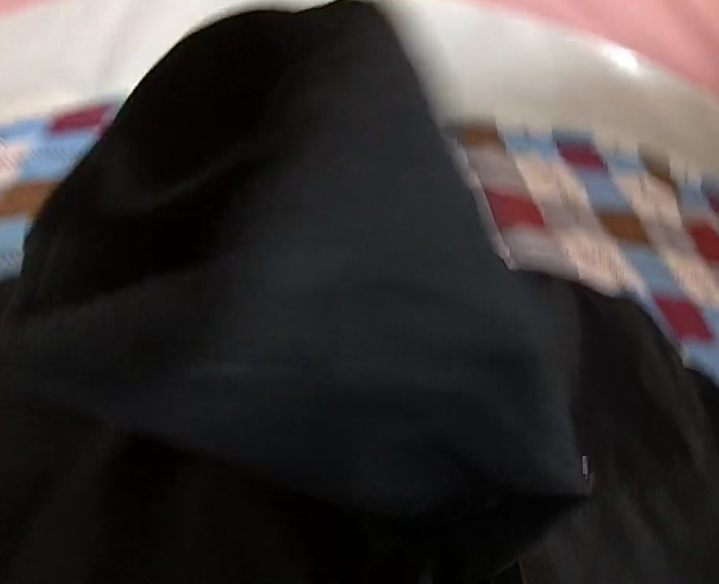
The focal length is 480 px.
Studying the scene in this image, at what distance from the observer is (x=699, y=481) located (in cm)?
18.8

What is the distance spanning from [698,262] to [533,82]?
0.971ft

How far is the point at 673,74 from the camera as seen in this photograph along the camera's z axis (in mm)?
516

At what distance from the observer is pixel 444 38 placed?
494 millimetres

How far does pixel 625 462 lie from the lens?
0.651ft

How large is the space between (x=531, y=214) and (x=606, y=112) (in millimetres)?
255

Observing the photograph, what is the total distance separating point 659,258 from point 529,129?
23.5 centimetres

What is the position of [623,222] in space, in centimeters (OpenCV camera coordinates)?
(29.1, -9.1, 48.7)

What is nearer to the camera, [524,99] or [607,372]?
[607,372]

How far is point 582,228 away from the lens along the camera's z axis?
1.498 ft

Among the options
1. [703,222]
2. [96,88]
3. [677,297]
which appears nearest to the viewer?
[677,297]

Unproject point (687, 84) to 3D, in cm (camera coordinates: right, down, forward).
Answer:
(42.8, -32.4, 52.3)

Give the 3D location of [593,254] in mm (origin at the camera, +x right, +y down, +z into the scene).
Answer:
(220, -43, 426)

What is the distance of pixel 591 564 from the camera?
0.16 meters

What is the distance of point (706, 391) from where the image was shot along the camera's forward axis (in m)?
0.24

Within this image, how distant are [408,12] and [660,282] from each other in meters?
0.39

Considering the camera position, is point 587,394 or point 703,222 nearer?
point 587,394

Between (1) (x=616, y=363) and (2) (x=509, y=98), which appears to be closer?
(1) (x=616, y=363)

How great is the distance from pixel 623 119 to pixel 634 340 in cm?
45.9

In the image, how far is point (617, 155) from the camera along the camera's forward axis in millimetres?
578

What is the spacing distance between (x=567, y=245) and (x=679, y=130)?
1.191 ft

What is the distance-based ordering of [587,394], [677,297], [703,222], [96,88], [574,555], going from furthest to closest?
[703,222]
[96,88]
[677,297]
[587,394]
[574,555]

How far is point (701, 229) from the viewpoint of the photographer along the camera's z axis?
515 millimetres
